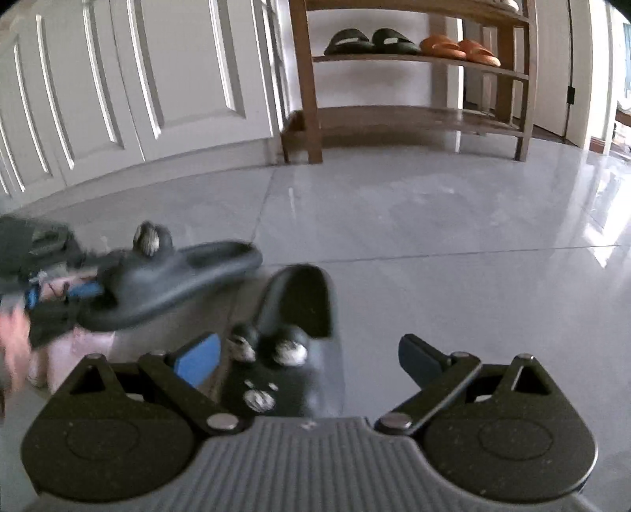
the point at x=231, y=189 depth (from camera) - 0.67m
the point at x=340, y=230 depth - 0.49m
the point at x=535, y=324 distance from lens - 0.30m
the point at x=139, y=488 z-depth - 0.03m
